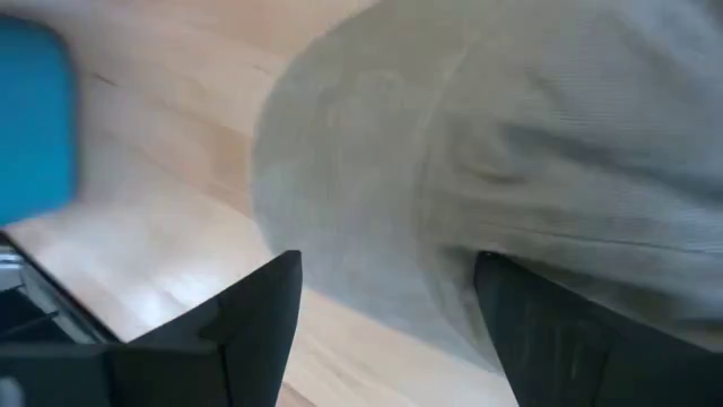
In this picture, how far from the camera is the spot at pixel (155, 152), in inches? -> 10.1
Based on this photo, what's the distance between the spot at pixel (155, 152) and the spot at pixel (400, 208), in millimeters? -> 193
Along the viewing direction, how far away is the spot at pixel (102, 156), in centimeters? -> 29.8
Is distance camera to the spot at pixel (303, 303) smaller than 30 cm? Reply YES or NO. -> YES
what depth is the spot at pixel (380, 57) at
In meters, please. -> 0.153
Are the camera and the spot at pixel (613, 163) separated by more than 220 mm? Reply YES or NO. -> NO
